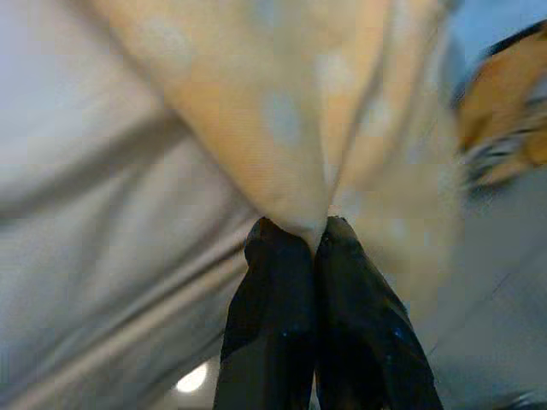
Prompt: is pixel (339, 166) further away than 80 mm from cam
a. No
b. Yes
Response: b.

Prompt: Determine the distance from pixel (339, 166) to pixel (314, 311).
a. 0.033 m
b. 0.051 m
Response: b.

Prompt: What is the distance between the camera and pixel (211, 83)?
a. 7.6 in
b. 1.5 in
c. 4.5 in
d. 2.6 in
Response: d.

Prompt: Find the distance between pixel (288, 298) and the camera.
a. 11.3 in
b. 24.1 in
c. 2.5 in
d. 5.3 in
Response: c.

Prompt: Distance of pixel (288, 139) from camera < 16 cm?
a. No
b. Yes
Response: b.

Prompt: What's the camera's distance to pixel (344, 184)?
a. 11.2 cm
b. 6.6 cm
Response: a.

